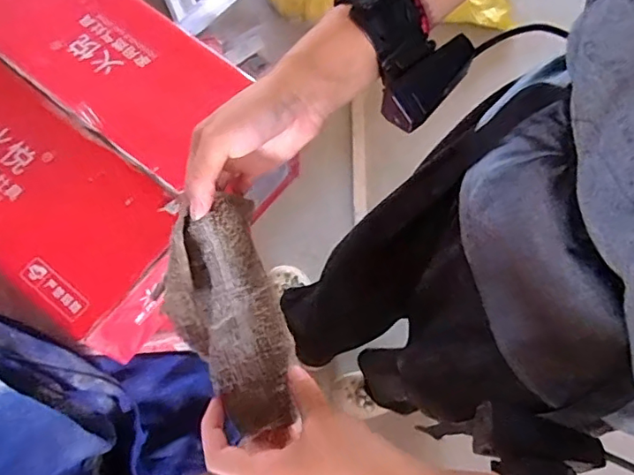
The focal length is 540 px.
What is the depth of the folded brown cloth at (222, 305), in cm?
38.3
